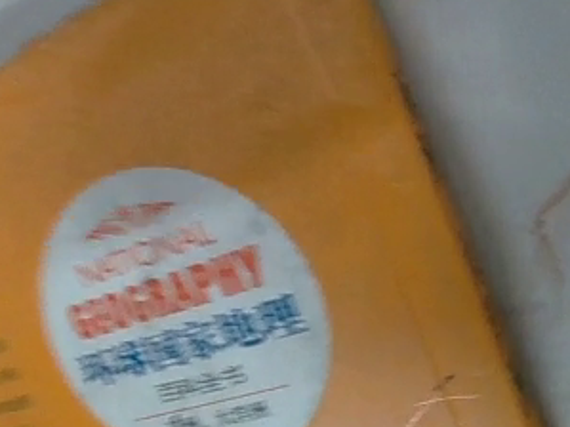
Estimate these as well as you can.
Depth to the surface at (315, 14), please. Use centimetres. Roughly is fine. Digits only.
10
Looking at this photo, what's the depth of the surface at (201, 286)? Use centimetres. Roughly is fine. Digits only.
12
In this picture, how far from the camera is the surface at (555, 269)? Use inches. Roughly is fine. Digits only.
4
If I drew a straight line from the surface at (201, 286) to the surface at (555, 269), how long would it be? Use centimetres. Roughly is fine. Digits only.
5
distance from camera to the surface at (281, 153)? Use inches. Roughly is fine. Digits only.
4
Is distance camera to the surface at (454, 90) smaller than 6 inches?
yep
